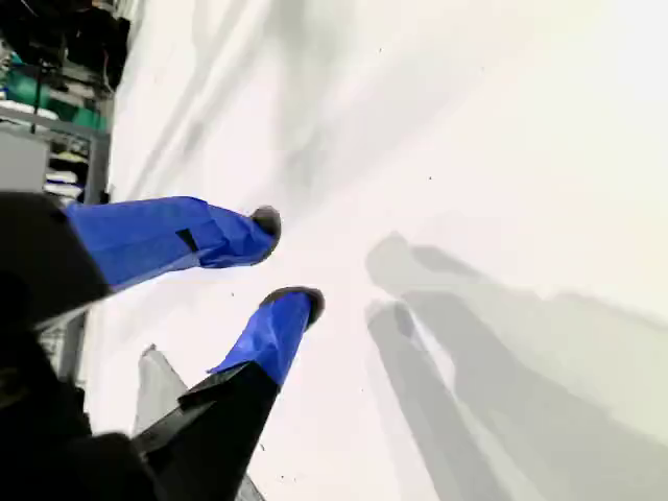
The photo places point x=379, y=50 at a depth of seven inches.
Measured from the camera, point x=451, y=437 is five inches away.
Relative to the camera, point x=572, y=22 sits at a depth of four inches.
